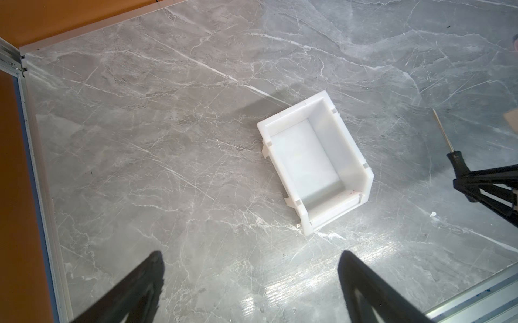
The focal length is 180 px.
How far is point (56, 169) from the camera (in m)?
0.337
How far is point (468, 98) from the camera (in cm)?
36.6
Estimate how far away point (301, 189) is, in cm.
32.9
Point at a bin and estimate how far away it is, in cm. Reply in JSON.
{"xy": [313, 165], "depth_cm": 33.8}
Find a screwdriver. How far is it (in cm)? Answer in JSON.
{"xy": [457, 161], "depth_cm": 28.2}
